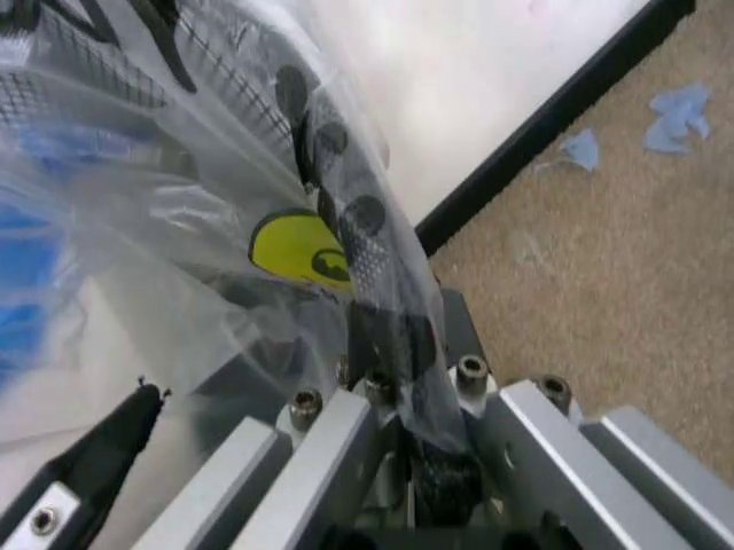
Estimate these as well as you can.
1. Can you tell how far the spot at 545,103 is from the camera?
I'd estimate 49.4 cm.
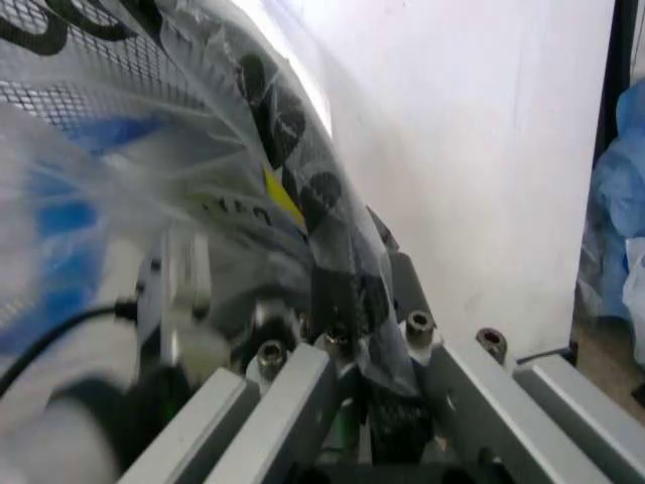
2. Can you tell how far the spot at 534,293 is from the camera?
I'd estimate 52.0 cm.
